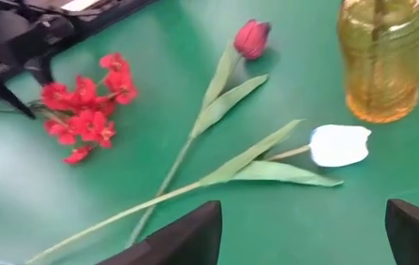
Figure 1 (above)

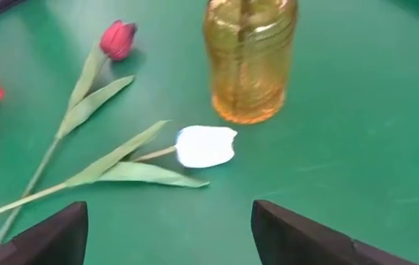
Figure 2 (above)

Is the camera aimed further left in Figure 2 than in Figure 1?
No.
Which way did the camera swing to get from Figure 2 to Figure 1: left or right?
Left.
